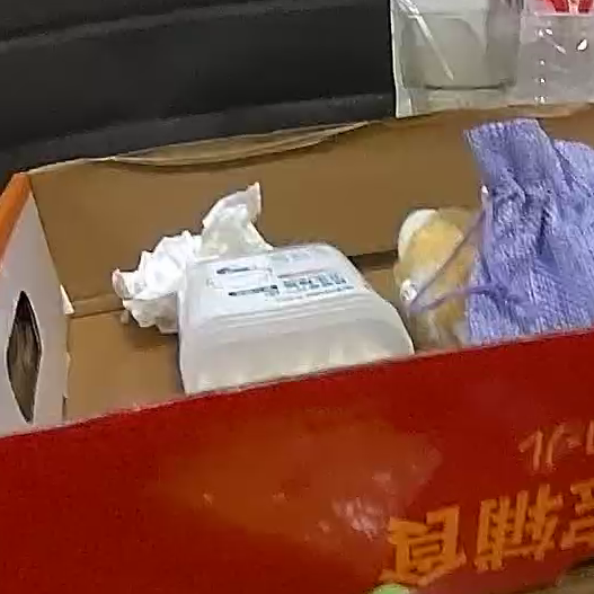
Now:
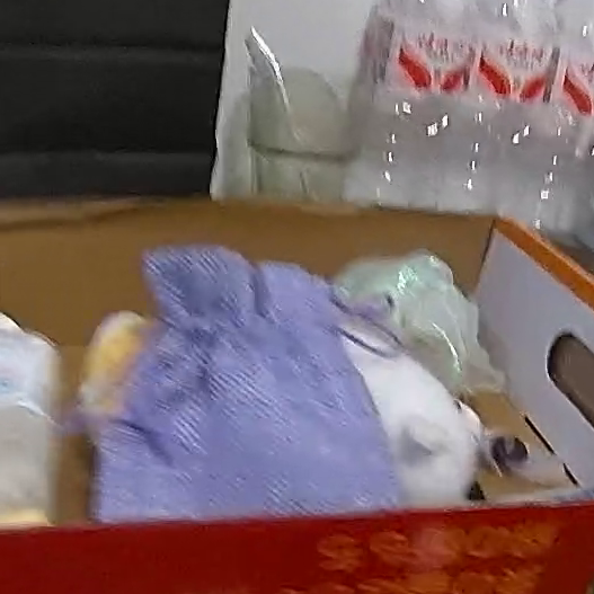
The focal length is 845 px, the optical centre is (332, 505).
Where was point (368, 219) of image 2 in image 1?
[583, 117]
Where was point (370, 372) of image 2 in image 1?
out of view
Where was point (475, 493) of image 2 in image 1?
out of view
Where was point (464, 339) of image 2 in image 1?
out of view
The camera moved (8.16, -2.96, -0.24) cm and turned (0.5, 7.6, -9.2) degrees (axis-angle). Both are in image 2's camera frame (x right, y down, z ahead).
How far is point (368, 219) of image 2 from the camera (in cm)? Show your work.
In image 1: (583, 117)
Lens distortion: too large to triangulate
Depth by eye ≈ 37.3 cm
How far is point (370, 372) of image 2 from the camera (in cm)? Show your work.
In image 1: out of view, so can't triangulate
Depth by eye ≈ 27.4 cm
